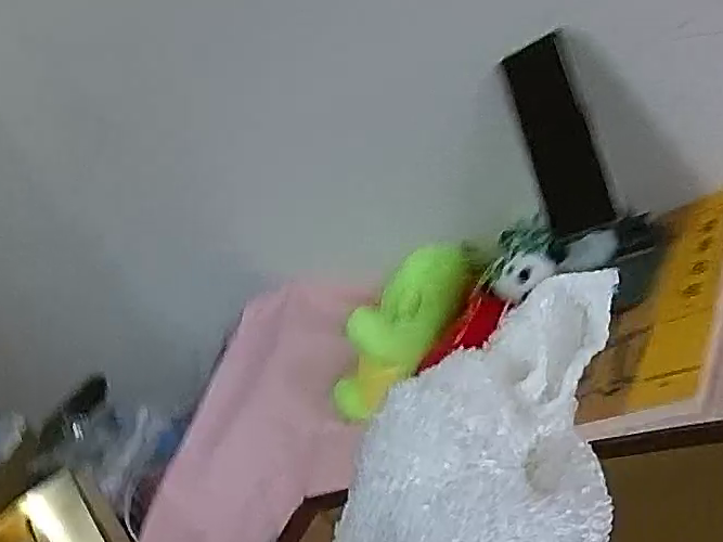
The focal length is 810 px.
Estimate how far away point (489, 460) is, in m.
0.158
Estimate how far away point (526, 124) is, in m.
0.625
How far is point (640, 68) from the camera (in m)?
0.589
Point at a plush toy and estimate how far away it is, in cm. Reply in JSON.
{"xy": [394, 332], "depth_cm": 70.5}
